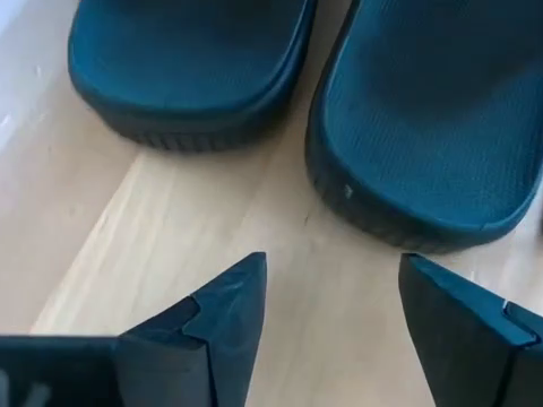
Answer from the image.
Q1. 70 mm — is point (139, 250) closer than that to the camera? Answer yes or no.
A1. no

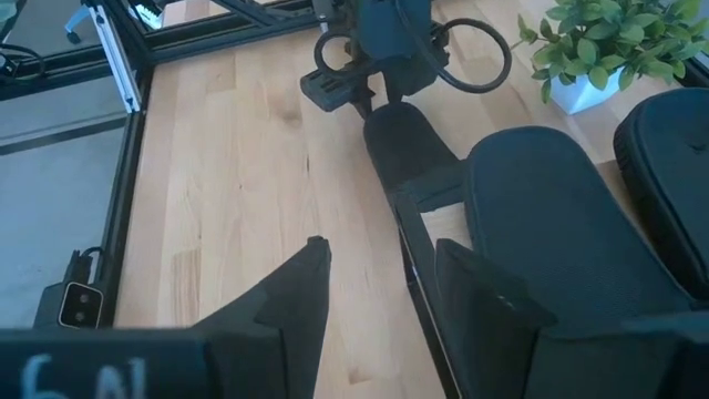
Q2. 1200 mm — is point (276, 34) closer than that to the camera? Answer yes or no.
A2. yes

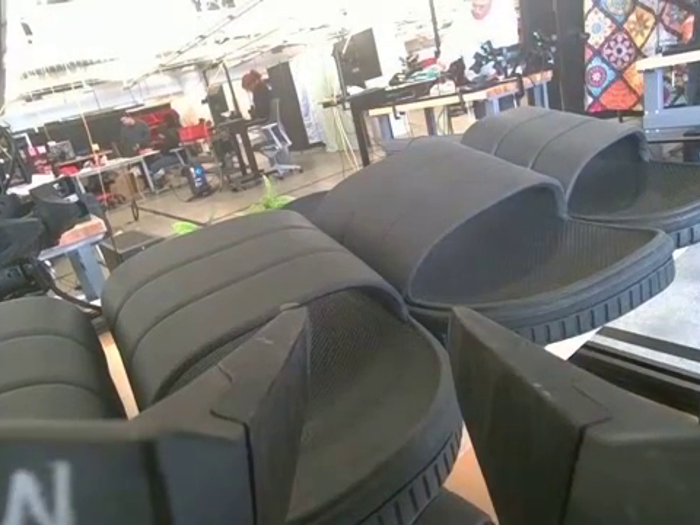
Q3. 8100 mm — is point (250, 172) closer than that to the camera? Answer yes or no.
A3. yes

